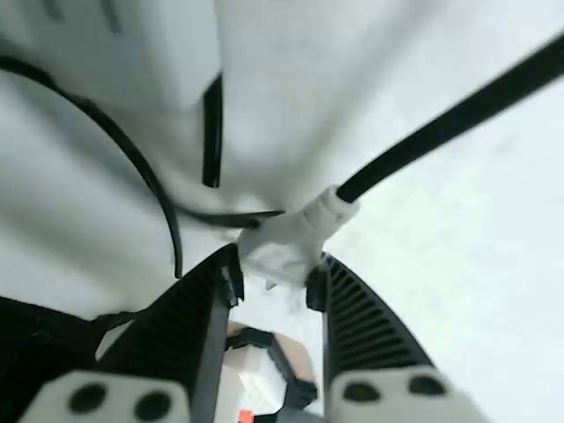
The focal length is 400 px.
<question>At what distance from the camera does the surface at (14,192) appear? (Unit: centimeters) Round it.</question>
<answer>15 centimeters.</answer>
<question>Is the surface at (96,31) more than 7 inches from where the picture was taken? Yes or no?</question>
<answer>No.</answer>
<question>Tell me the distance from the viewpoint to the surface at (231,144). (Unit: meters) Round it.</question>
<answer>0.11 meters.</answer>
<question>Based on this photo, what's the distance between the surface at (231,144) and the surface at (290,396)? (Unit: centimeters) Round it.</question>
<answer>18 centimeters.</answer>
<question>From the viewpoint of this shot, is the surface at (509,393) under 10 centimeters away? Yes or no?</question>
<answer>No.</answer>
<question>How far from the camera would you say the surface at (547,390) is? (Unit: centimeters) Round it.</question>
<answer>18 centimeters.</answer>
